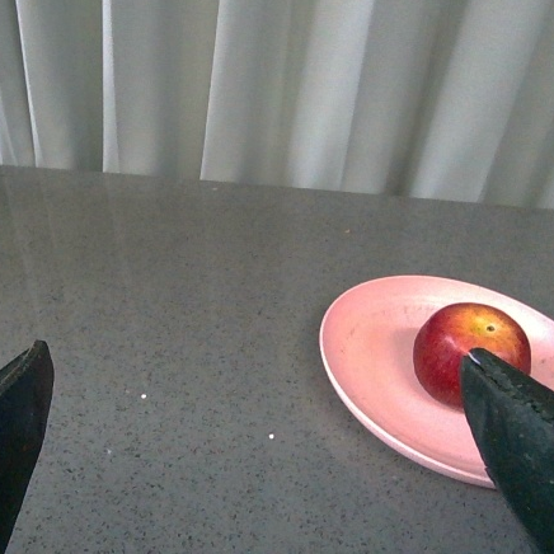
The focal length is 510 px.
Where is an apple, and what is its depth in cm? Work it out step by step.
Location: (464, 325)
Edges: (415, 375), (517, 325)
Size in pixels = √((517 − 415)² + (375 − 325)²) = 114 px
True size ≈ 8.0 cm
Depth = focal length × true size / size in pixels = 510 × 8.0 / 114 = 35.8 cm
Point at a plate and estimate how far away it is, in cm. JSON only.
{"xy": [371, 324], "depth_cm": 47.2}
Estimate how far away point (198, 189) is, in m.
0.746
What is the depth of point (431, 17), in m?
0.599
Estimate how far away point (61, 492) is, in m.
0.331
